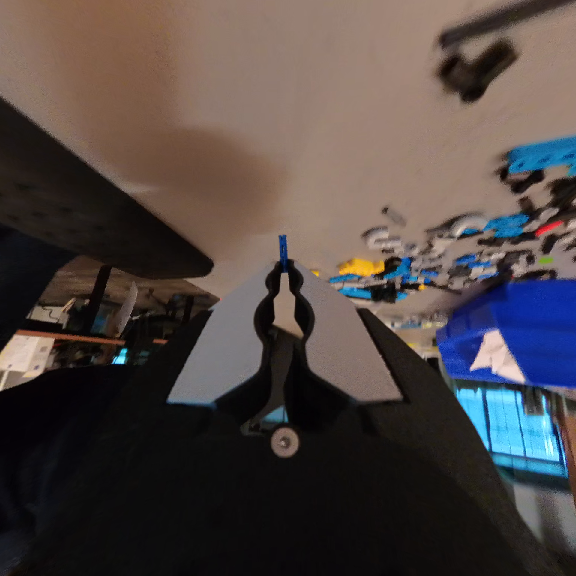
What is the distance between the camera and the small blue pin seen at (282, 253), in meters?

0.151 m

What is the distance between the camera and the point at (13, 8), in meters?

0.078 m

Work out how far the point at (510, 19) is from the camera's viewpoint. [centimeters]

6.9 cm

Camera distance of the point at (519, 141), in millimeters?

106 mm

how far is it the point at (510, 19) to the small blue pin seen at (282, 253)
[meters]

0.119 m

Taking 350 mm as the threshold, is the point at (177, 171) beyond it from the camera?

no

